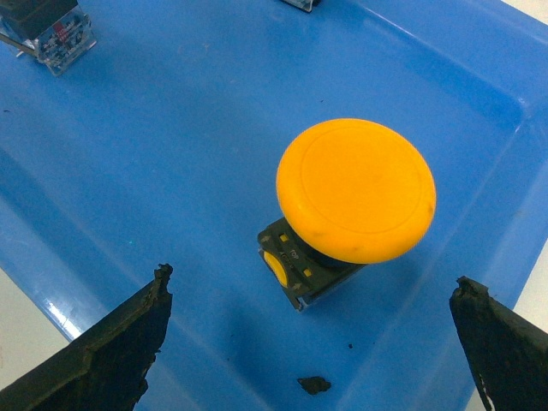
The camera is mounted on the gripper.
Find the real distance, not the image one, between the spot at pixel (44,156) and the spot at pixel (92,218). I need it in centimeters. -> ~4.2 cm
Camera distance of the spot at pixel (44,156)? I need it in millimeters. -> I'd say 158 mm.
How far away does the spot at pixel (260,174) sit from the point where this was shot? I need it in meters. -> 0.162 m from the camera.
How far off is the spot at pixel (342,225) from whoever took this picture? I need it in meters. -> Roughly 0.074 m.
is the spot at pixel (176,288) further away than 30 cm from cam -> No
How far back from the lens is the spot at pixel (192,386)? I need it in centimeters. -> Somewhere near 11.8 cm.
